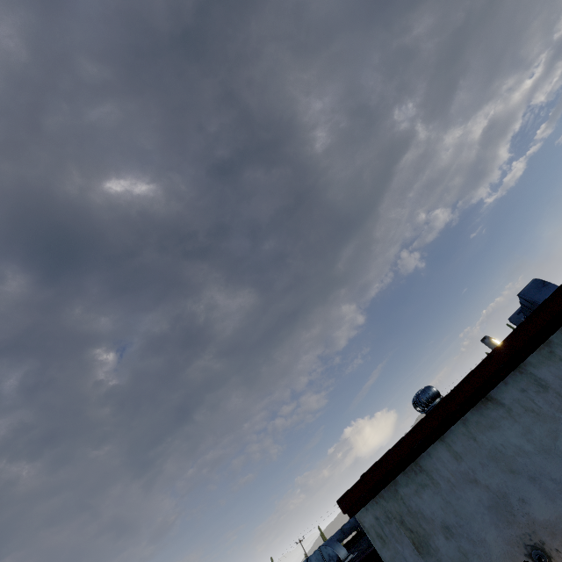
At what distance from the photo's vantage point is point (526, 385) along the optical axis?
10.00ft

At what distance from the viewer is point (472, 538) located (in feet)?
10.2

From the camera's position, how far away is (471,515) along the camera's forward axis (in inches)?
124

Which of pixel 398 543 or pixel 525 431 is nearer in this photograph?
pixel 525 431

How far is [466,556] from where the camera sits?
3107mm

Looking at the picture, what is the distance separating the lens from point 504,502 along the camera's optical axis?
299 centimetres

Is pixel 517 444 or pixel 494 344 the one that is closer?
pixel 517 444

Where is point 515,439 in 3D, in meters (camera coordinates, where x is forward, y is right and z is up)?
(3.02, 2.53, -1.71)

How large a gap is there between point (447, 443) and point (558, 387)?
1316mm

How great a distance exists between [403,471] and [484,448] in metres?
1.01

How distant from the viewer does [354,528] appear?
11.9 m

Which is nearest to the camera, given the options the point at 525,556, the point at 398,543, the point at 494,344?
the point at 525,556

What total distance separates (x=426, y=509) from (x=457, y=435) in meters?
1.00

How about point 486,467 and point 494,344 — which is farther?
point 494,344

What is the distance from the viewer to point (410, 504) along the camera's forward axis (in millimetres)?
3543

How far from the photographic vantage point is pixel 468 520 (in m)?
3.15

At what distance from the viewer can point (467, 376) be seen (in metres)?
3.33

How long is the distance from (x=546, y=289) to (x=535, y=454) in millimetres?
3250

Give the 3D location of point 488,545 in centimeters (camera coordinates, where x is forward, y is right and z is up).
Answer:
(301, 222, -283)

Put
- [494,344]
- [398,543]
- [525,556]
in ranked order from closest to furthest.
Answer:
[525,556] < [398,543] < [494,344]

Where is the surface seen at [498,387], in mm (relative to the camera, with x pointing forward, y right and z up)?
(3197, 2473, -1214)

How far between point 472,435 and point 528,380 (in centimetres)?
87

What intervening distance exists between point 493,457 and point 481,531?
2.62ft
